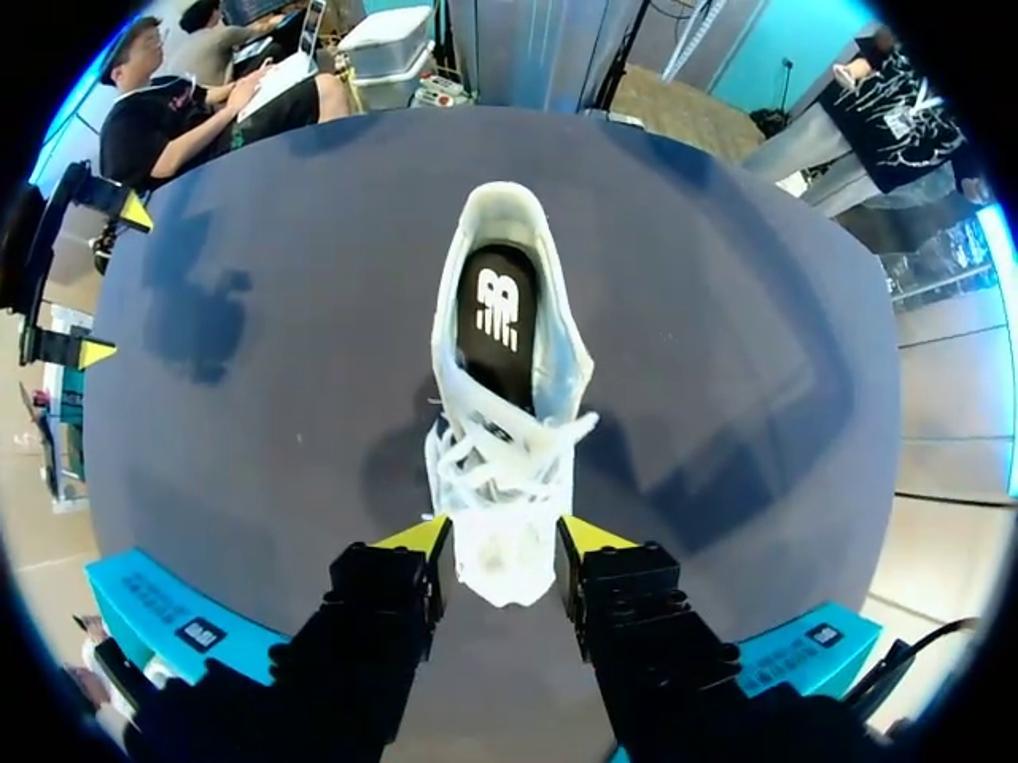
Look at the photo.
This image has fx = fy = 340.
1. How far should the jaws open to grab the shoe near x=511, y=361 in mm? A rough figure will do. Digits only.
73
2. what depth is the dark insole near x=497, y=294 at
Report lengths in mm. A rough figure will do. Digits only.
232
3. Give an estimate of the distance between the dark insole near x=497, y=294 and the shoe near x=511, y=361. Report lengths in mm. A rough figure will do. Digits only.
49
